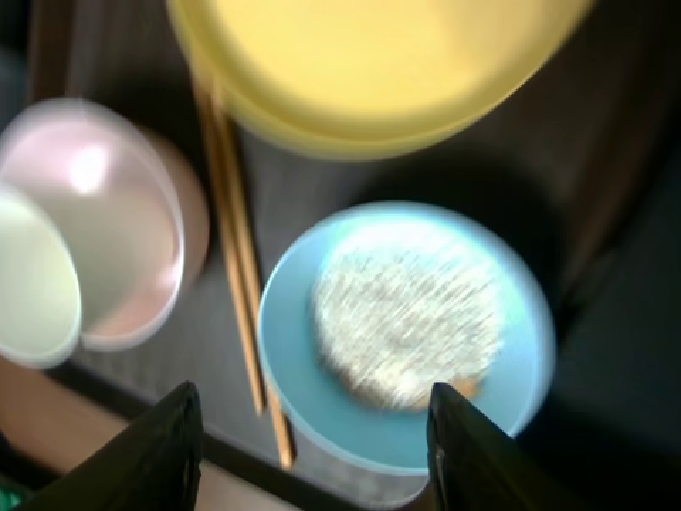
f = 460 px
> gripper cam: up or down to line up with the light-blue bowl at pixel 372,437?
Down.
> What direction, left or right, puts the gripper in line with the yellow plate at pixel 356,78?
Right.
> Gripper needs to go left or right to reach the light-blue bowl at pixel 372,437?
Right.
> wrist view, how much up or down to line the jaws with the yellow plate at pixel 356,78? I need it in millimeters. A rough figure will do.
56 mm up.
